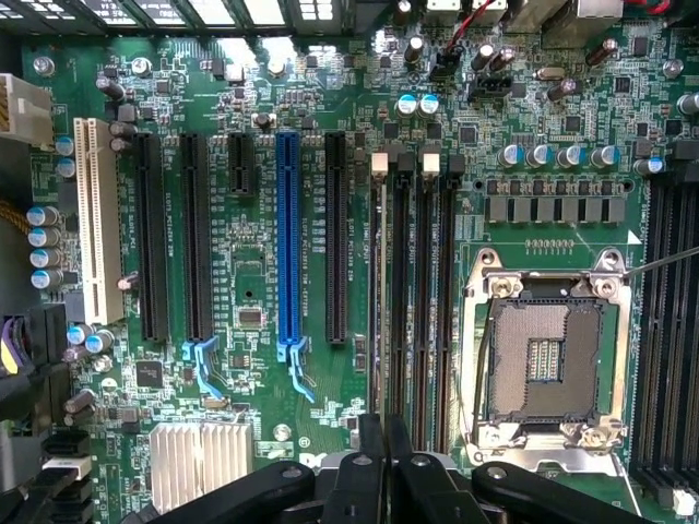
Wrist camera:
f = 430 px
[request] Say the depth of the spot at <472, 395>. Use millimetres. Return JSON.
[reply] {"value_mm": 199}
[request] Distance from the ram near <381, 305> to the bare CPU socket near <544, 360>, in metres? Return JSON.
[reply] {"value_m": 0.081}
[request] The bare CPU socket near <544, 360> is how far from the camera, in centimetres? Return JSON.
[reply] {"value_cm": 19.8}
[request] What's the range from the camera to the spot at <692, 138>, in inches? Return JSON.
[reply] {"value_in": 7.4}
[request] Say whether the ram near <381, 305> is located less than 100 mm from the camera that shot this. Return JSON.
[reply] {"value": false}
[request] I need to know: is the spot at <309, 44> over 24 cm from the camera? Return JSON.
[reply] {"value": false}
